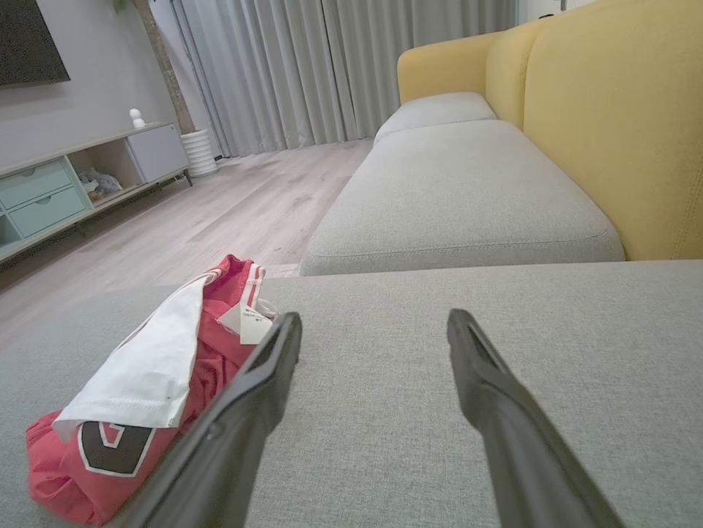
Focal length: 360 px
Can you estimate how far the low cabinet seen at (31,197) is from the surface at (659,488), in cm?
255.5 centimetres.

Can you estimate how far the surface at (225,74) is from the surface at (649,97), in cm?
395.0 centimetres.

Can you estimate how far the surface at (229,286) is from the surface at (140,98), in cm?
346.0 centimetres.

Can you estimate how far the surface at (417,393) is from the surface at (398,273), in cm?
23.3 centimetres.

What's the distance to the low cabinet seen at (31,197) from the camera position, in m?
1.912 metres.

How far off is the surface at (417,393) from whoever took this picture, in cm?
27.4 centimetres.

